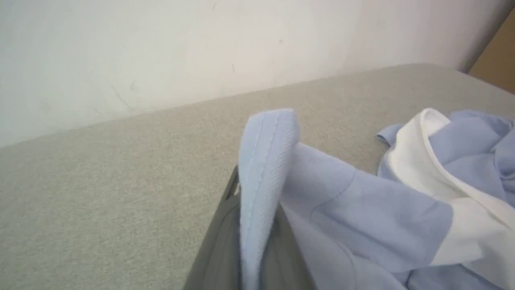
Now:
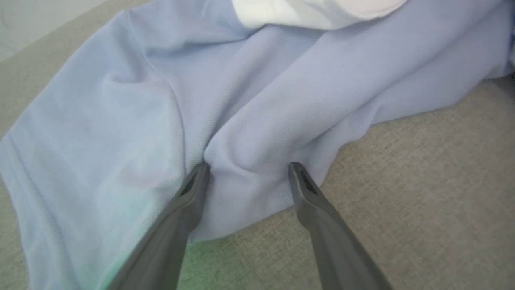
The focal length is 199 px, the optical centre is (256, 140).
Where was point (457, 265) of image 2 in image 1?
out of view
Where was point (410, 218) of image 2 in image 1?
out of view
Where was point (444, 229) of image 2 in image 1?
out of view
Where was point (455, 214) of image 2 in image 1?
out of view
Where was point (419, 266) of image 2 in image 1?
out of view
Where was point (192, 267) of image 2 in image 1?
out of view
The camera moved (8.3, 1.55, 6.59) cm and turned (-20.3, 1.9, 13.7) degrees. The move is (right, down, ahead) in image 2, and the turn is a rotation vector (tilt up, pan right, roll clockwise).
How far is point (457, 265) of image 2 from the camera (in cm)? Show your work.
Same point in image 1: out of view, so can't triangulate
Depth ≈ 9.2 cm
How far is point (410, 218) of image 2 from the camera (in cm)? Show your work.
Same point in image 1: out of view, so can't triangulate
Depth ≈ 9.8 cm
